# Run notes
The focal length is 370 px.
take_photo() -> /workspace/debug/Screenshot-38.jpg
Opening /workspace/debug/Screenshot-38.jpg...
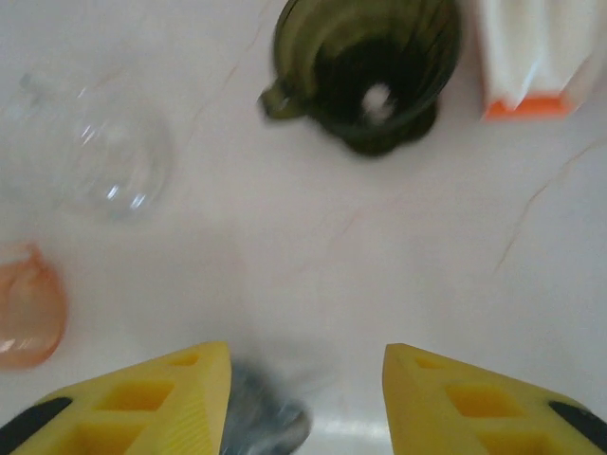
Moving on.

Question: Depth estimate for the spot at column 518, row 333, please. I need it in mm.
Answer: roughly 246mm

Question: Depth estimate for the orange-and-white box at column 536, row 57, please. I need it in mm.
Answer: roughly 206mm

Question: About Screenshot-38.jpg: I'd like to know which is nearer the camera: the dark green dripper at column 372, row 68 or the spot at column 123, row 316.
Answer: the dark green dripper at column 372, row 68

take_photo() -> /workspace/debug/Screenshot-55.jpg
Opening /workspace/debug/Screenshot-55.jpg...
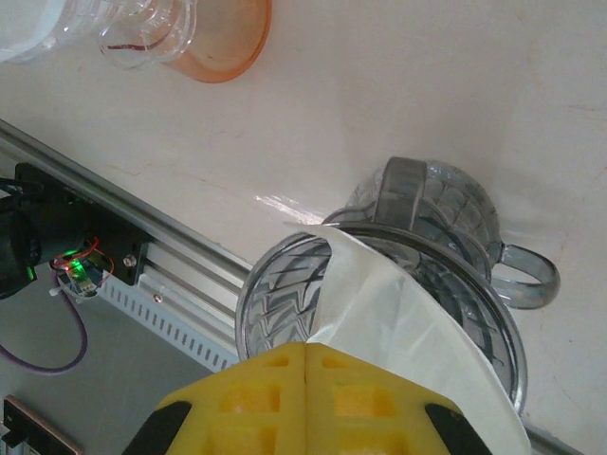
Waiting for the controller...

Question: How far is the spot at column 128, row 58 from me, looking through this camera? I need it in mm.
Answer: roughly 238mm

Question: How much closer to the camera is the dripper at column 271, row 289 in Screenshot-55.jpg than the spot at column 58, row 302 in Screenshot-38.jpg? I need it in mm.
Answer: 209mm

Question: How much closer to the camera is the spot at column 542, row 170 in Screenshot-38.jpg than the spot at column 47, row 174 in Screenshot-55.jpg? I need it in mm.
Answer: 177mm

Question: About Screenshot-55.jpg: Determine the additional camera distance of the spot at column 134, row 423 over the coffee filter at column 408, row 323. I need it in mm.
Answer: roughly 389mm

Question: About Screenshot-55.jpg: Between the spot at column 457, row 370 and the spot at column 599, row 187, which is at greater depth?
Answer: the spot at column 599, row 187

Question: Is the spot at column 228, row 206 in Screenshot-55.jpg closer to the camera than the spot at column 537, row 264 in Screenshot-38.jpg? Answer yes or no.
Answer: no

